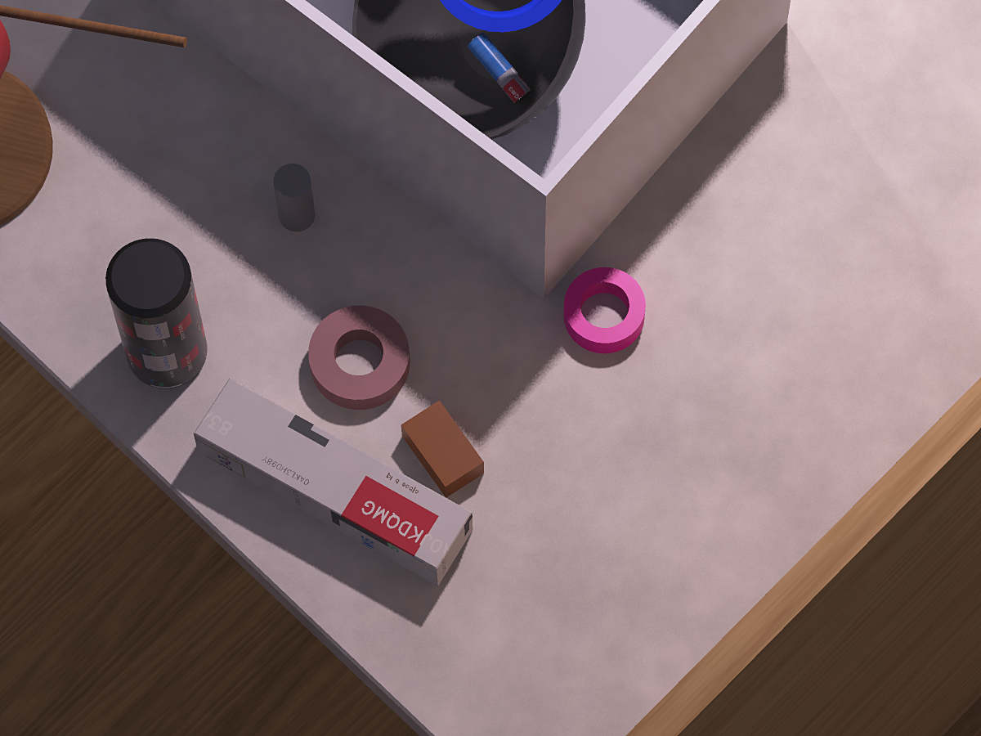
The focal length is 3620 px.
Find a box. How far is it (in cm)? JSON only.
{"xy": [333, 482], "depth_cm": 229.4}
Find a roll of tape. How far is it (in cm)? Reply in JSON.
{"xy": [615, 287], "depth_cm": 236.4}
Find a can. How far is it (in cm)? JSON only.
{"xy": [157, 312], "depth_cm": 223.3}
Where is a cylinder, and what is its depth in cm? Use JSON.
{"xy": [294, 197], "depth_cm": 234.2}
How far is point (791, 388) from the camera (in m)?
2.35
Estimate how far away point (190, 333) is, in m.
2.29
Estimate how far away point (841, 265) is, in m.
2.38
